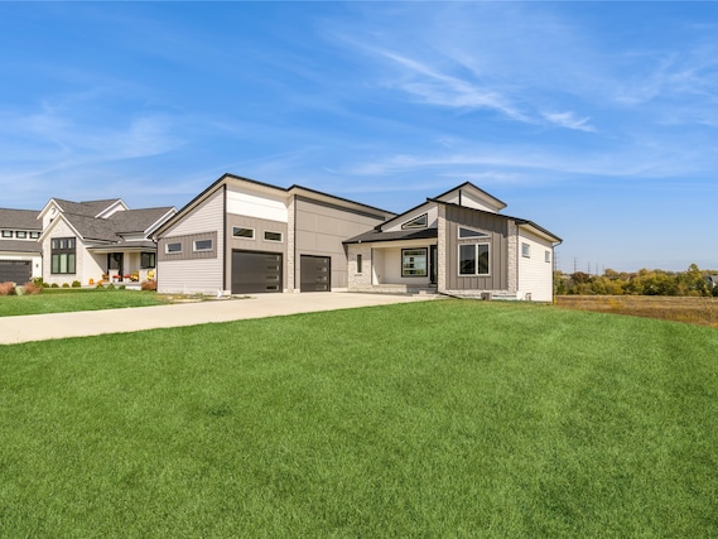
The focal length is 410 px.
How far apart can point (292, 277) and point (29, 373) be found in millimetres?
18340

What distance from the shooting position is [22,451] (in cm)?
371

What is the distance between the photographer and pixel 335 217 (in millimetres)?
26577

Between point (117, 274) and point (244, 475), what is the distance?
113 feet

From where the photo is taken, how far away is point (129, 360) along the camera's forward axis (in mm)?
6143

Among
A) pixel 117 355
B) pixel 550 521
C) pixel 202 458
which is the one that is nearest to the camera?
pixel 550 521

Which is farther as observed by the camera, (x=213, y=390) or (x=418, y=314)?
(x=418, y=314)

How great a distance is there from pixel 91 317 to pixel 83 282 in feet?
85.0

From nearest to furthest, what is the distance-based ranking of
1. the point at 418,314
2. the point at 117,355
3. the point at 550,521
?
1. the point at 550,521
2. the point at 117,355
3. the point at 418,314

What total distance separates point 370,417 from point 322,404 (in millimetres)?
608

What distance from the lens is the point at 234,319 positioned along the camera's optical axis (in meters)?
9.99

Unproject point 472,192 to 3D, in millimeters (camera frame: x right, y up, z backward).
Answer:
(7033, 4775, -25635)

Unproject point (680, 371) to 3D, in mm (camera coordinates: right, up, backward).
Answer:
(4871, -1550, -6343)

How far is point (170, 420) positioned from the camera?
170 inches

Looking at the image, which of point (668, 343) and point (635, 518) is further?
point (668, 343)

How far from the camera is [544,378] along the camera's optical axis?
227 inches

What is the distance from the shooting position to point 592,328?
9275 millimetres

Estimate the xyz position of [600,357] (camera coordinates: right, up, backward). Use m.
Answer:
(3.95, -1.45, -6.83)

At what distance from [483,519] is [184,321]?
8675 mm

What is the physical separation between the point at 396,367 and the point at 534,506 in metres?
2.95

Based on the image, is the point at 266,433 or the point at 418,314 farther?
the point at 418,314

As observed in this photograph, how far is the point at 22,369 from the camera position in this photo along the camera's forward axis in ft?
18.7

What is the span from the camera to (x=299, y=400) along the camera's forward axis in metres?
4.82
